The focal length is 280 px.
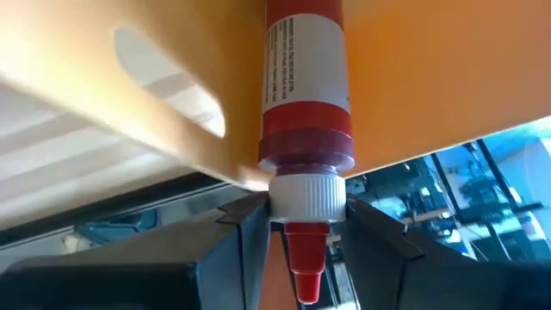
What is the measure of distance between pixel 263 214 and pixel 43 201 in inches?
12.78

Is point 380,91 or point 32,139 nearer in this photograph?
point 380,91

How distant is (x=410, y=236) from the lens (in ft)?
0.228

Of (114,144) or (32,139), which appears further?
(114,144)

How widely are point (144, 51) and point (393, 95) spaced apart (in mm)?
123

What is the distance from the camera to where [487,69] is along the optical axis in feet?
0.395

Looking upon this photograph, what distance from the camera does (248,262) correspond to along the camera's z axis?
0.225 ft

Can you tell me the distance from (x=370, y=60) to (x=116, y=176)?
25.6 cm

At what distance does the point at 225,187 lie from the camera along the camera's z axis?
0.309 m

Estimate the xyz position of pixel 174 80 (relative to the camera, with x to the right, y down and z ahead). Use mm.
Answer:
(-62, -45, 164)

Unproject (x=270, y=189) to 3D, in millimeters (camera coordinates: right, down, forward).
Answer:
(-3, 12, 99)

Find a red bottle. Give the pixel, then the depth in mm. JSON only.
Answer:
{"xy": [306, 103], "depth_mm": 95}

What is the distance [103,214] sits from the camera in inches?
12.61

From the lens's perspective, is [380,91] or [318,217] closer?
[318,217]

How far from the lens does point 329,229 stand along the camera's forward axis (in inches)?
3.73

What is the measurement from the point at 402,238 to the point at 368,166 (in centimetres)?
5.9

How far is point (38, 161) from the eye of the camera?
217 mm

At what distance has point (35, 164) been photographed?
8.59 inches
